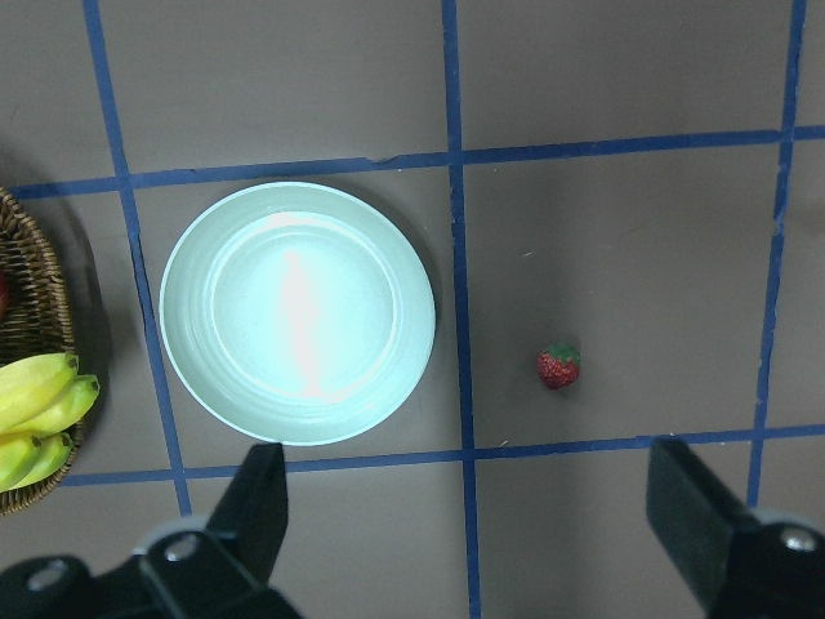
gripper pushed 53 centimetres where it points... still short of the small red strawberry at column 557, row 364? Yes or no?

no

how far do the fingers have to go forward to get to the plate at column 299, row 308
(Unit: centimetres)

29.2

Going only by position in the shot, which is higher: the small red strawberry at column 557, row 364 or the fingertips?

the small red strawberry at column 557, row 364

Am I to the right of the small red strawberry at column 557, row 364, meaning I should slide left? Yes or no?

no

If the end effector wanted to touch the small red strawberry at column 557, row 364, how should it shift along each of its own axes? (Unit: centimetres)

right 8.2; down 6.3; forward 28.4

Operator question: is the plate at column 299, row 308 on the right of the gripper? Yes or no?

no

